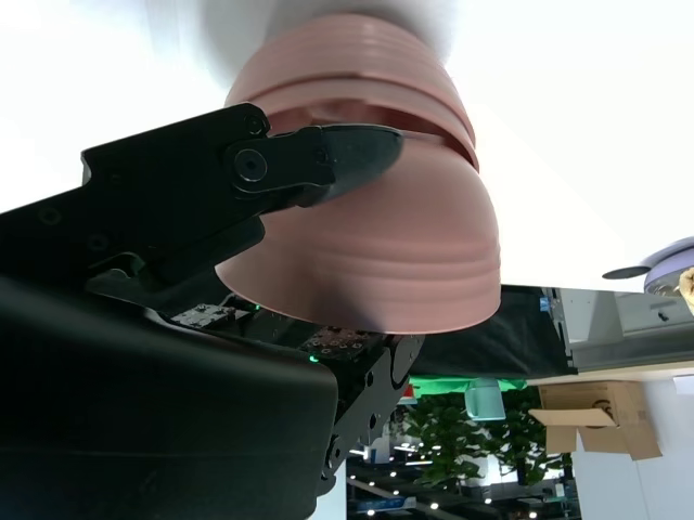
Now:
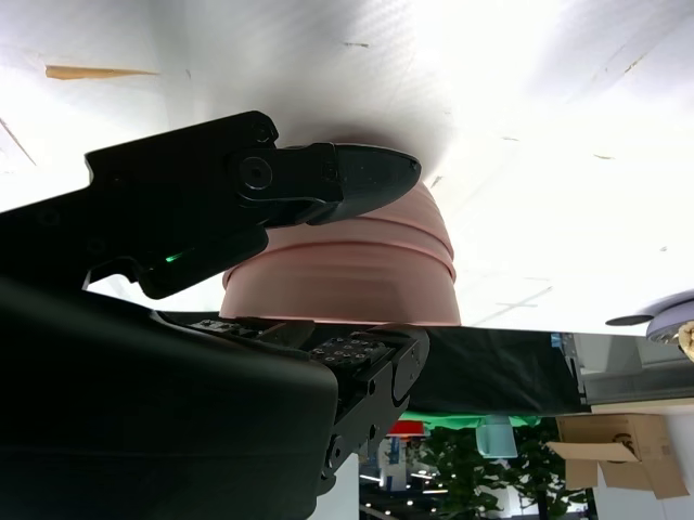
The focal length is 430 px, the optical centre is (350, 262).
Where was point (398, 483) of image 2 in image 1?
[382, 456]
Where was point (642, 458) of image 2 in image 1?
[620, 423]
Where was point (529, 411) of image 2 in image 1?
[518, 373]
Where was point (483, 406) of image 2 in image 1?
[472, 369]
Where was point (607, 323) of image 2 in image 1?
[604, 276]
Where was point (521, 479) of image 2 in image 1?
[501, 448]
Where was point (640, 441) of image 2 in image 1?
[618, 406]
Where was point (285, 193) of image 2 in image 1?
on the gripper
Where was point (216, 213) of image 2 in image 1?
on the gripper
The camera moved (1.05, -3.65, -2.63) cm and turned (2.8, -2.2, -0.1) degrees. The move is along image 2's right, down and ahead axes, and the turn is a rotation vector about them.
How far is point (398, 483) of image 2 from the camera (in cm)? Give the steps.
In image 1: (382, 456)
Lens distortion: small
Corrected for the turn = (382, 456) rotated by (-2.8, 2.2, 0.1) degrees = (399, 483)
Parallax in x = 399 − 398 = 1 px, too small to triangulate
Depth by eye ≈ 473.0 cm
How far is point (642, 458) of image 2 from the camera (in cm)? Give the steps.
In image 1: (620, 423)
Lens distortion: small
Corrected for the turn = (620, 423) rotated by (-2.8, 2.2, 0.1) degrees = (649, 452)
Parallax in x = 649 − 642 = 7 px, too small to triangulate
Depth by eye ≈ 171.2 cm
